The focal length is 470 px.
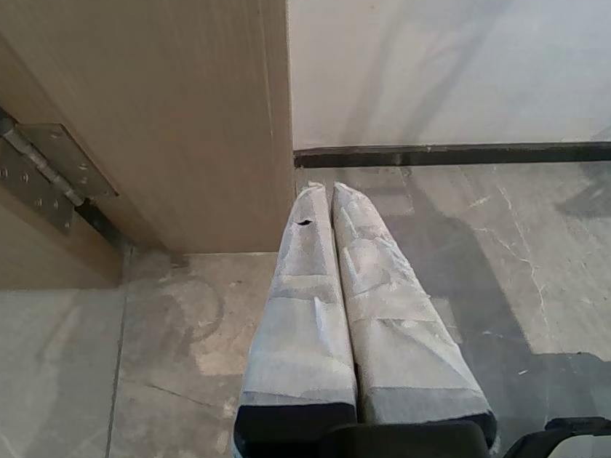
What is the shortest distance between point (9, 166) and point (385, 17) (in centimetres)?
40.9

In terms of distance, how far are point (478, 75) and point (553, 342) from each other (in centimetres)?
39.2

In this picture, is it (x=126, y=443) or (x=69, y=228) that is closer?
(x=69, y=228)

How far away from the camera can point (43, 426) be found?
62.8 cm

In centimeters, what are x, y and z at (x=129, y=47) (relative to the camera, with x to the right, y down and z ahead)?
(-12.2, -12.6, 32.1)

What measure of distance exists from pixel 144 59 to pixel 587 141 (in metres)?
0.72

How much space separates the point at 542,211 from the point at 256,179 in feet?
1.66

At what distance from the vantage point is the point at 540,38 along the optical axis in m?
0.55

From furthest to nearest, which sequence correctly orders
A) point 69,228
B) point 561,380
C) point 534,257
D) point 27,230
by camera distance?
point 534,257, point 561,380, point 69,228, point 27,230

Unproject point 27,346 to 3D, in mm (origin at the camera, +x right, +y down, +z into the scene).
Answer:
(-401, 169, 666)

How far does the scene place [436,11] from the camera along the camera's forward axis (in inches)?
19.97

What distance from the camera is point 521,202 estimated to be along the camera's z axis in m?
0.78

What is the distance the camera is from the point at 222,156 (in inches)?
18.33

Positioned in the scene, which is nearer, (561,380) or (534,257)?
(561,380)

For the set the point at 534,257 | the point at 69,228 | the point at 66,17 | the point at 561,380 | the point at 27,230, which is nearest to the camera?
the point at 66,17

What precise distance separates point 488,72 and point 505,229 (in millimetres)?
265

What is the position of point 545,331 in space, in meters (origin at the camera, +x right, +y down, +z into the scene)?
(0.346, 0.148, 0.700)

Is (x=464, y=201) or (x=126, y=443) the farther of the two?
(x=464, y=201)

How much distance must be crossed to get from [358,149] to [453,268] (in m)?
0.24

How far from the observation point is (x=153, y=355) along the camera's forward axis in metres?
0.67

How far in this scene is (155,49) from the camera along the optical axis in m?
0.32

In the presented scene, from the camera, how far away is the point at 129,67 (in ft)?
1.12

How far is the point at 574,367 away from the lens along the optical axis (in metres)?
0.68
